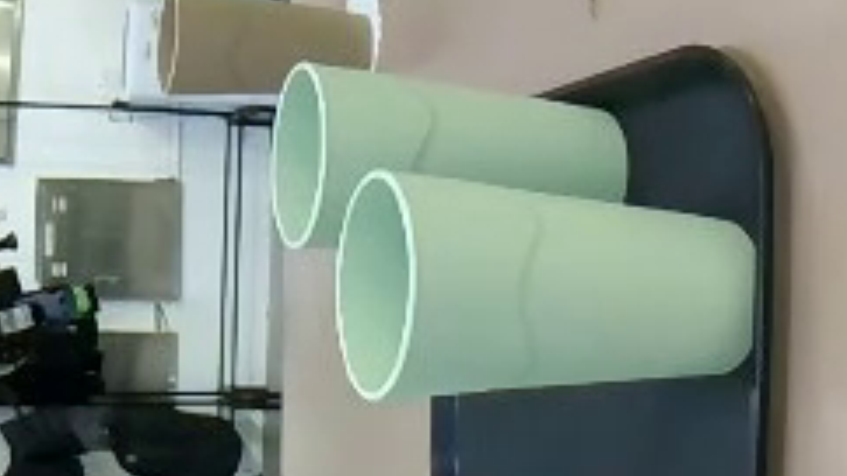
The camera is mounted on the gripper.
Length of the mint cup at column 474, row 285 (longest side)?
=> I make the mint cup at column 474, row 285 about 0.170 meters.
